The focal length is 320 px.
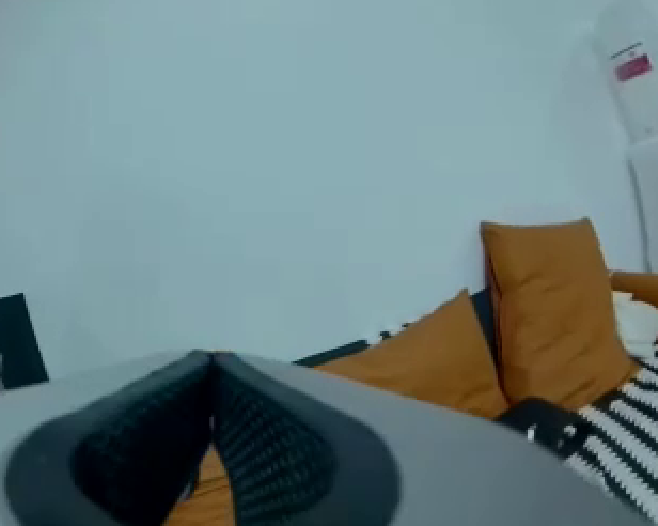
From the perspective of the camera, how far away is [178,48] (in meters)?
0.72

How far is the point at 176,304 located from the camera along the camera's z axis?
2.679ft

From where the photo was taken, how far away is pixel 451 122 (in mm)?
935

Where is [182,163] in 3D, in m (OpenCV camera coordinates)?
(-0.383, -0.262, 0.771)

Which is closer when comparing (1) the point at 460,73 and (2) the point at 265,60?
(2) the point at 265,60

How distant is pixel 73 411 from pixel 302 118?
88.3 centimetres

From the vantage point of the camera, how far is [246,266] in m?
0.84

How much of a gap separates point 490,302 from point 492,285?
5.8 centimetres

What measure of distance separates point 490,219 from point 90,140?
1.21 meters

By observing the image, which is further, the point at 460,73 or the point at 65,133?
the point at 460,73

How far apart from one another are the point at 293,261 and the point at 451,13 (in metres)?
0.95

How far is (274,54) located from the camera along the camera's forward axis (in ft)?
2.60

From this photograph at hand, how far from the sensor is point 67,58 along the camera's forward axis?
63.6cm

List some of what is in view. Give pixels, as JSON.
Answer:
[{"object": "backpack", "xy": [550, 426]}]

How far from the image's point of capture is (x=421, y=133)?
0.92 m

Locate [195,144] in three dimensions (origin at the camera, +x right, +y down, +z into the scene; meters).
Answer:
(-0.348, -0.316, 0.772)

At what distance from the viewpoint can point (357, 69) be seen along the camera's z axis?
852 millimetres
